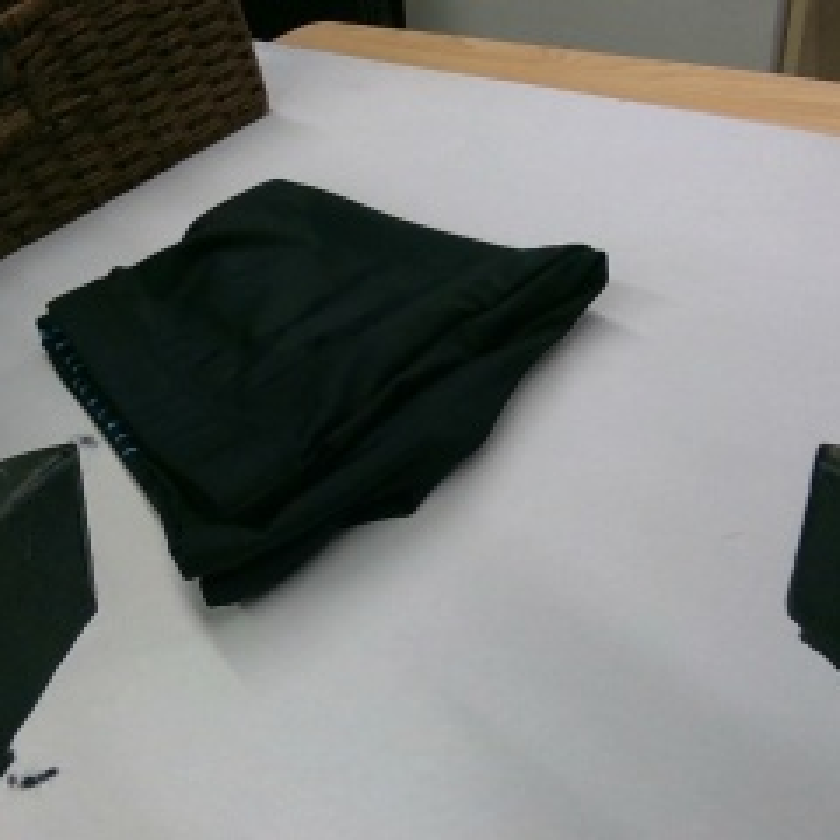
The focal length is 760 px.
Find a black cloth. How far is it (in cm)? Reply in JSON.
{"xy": [295, 362], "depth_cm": 26.3}
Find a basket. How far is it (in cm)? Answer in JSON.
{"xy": [131, 85], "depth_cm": 44.6}
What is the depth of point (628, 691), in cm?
18.5
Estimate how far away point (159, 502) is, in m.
0.252
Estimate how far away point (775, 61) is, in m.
1.306
